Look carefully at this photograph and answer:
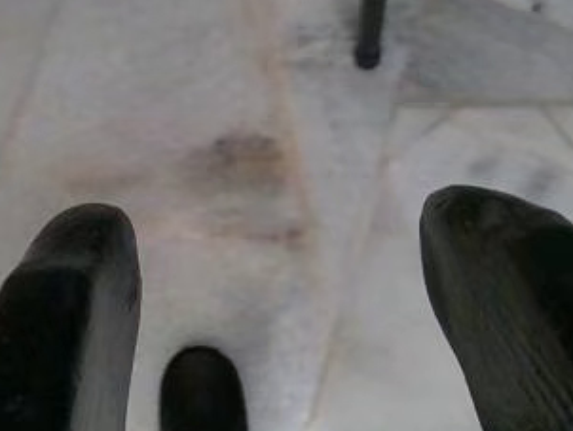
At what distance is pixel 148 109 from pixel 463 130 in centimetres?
27.7

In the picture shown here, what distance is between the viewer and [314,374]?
65.7 cm

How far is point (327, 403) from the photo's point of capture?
0.66 meters

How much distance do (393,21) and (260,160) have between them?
0.570 feet

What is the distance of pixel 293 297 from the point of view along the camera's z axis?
2.169 feet

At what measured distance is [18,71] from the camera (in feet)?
2.18

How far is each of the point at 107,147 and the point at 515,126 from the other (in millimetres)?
358

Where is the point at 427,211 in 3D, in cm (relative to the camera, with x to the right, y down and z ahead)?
(1.9, -0.1, 10.9)

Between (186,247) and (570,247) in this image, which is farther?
(186,247)

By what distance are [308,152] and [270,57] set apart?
9.2cm

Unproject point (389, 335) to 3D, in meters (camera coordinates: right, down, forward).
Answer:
(0.084, 0.098, 0.664)

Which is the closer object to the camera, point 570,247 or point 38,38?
point 570,247

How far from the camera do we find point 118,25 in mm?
674

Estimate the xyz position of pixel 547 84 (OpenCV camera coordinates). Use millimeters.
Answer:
(229, -116, 696)

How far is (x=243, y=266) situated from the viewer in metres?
0.66

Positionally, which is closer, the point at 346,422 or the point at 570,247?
the point at 570,247

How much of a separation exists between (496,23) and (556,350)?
26.46 inches

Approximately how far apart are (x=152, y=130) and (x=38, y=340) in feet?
2.02

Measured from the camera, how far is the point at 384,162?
0.68m

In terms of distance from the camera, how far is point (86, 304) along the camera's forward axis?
0.07 m

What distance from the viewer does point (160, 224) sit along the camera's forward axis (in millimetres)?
660
